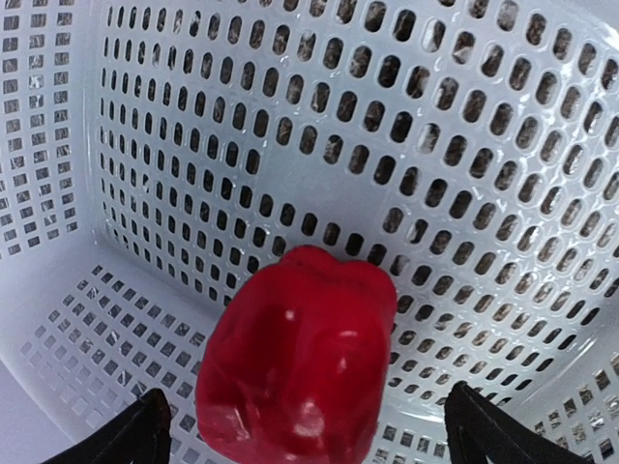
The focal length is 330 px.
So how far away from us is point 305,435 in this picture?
Point 305,435 sits about 3.4 inches away.

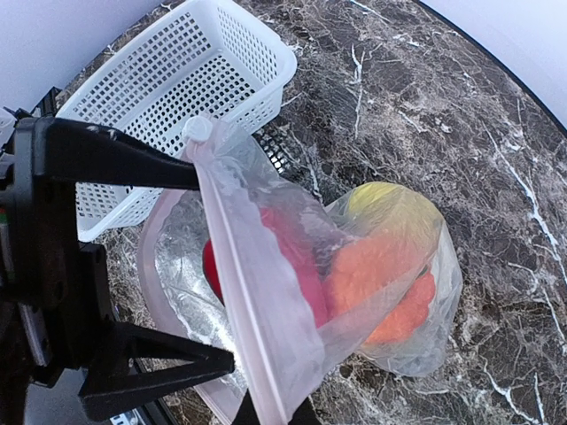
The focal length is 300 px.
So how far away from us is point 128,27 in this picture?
Point 128,27 sits about 23.1 inches away.

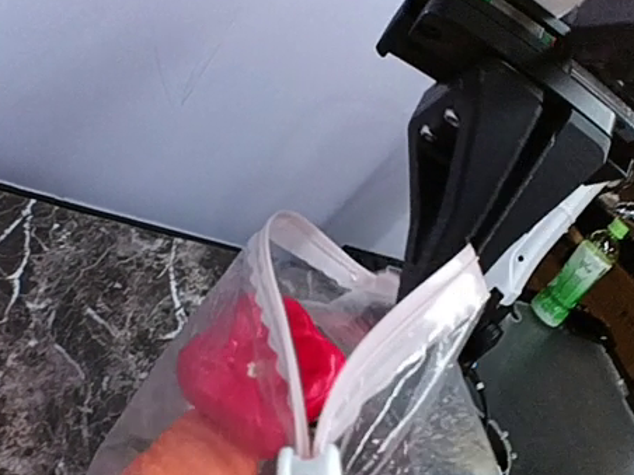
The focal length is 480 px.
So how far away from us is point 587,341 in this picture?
Point 587,341 sits about 30.7 inches away.

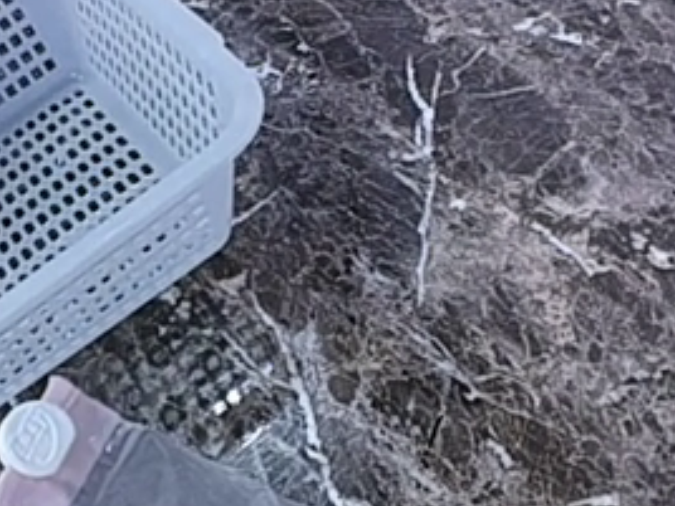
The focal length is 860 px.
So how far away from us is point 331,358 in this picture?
Point 331,358 sits about 16.4 inches away.

